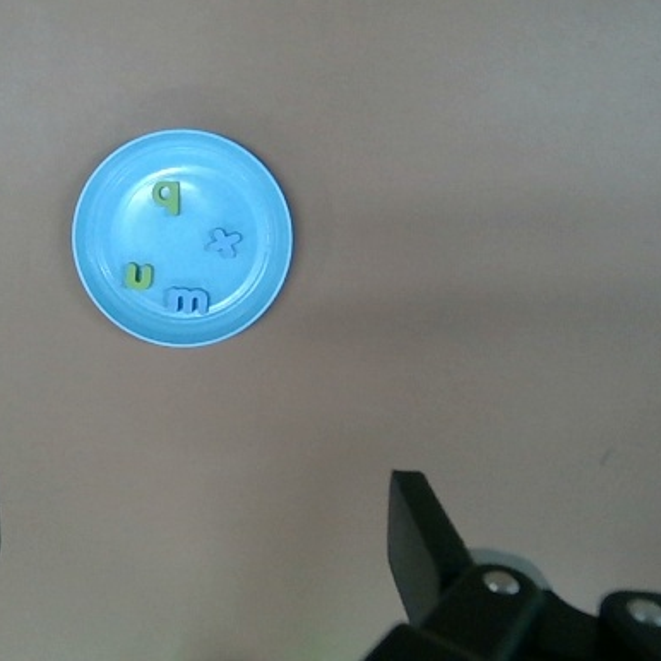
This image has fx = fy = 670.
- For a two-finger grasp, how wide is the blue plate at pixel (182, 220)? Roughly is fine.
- Roughly 20 centimetres.
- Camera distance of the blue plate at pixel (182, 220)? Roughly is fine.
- 62 centimetres from the camera.
